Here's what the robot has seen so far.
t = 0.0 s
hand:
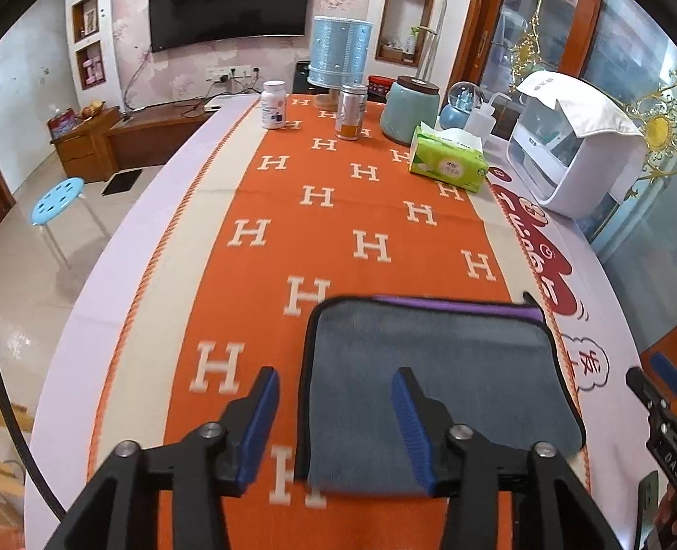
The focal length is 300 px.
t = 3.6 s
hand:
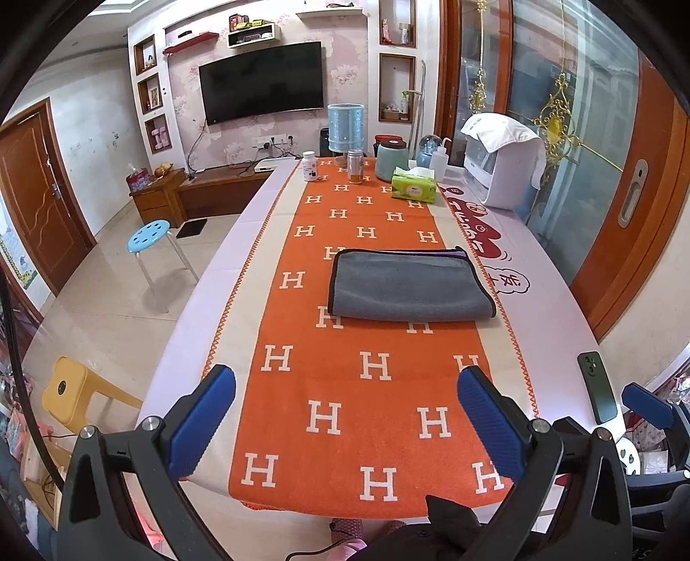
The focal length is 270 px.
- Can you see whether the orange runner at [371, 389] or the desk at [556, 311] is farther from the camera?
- the desk
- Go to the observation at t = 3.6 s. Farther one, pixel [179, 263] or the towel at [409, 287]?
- pixel [179, 263]
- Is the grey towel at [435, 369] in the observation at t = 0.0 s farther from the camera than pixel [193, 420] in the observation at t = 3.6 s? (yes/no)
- yes
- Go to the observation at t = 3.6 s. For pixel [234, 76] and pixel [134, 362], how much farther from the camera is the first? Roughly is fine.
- approx. 38 cm
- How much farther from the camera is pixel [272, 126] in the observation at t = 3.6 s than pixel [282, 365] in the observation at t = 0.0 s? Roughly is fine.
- 174 cm
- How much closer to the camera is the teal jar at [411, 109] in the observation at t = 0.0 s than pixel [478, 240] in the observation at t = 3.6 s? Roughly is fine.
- 10 cm
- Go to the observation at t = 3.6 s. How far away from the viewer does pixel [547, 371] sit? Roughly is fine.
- approx. 35 cm
